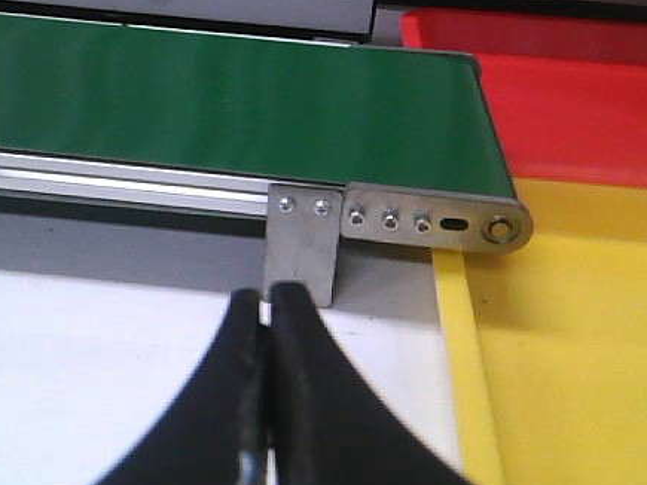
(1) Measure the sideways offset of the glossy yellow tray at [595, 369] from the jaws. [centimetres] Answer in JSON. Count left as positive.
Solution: {"left_cm": -14.2}
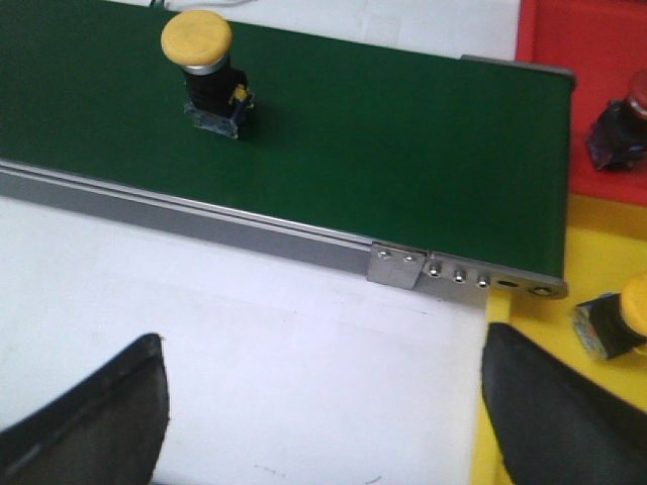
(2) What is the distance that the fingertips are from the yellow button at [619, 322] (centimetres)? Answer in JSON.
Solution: {"estimate_cm": 24.0}
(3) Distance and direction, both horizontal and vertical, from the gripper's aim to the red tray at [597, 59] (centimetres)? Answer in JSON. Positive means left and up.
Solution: {"left_cm": -23.1, "up_cm": 5.7}
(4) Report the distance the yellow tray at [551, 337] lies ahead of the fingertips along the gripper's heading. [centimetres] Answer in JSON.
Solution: {"estimate_cm": 19.2}
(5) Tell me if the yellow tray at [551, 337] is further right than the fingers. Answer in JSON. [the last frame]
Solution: {"estimate": true}
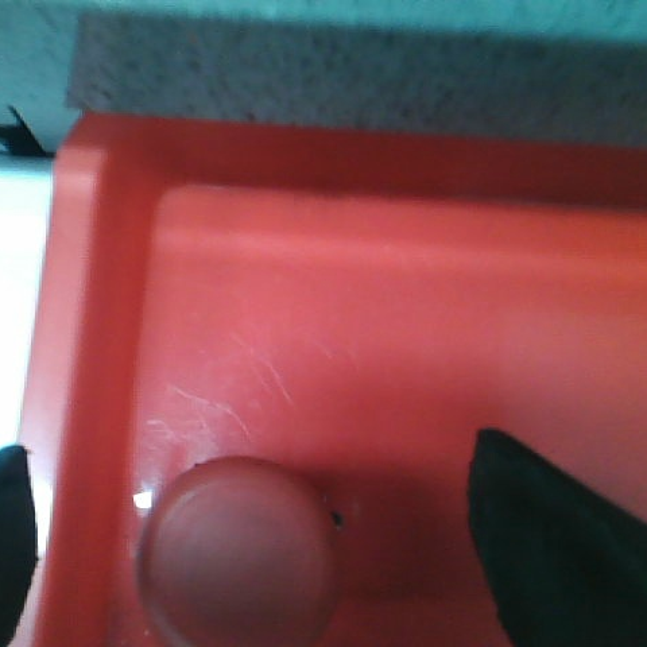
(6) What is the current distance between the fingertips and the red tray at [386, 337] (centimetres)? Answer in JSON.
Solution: {"estimate_cm": 10.1}
